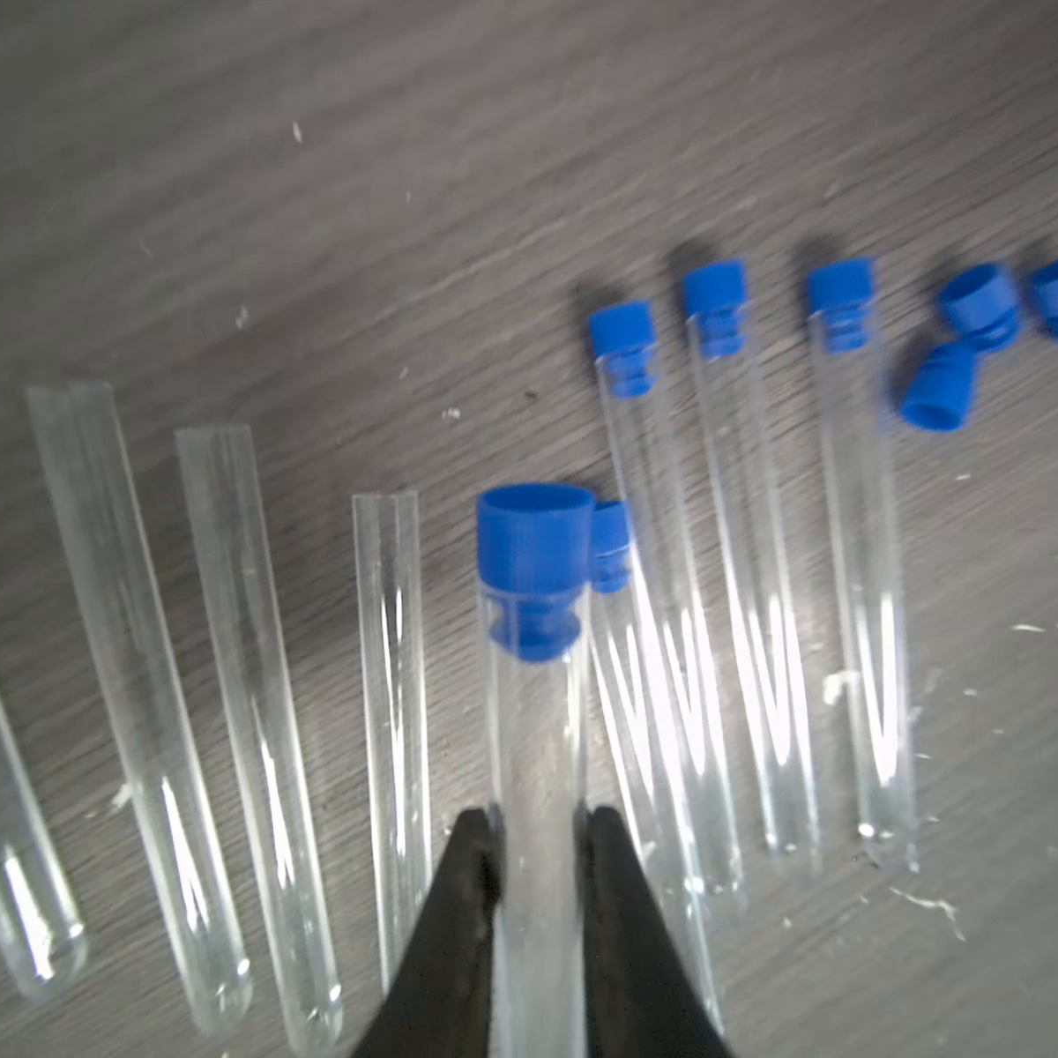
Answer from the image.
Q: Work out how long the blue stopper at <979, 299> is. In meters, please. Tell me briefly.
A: Physically, the blue stopper at <979, 299> is about 0.022 m in length.
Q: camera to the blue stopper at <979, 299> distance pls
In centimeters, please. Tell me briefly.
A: The z-distance from the camera to the blue stopper at <979, 299> is 15.3 cm.
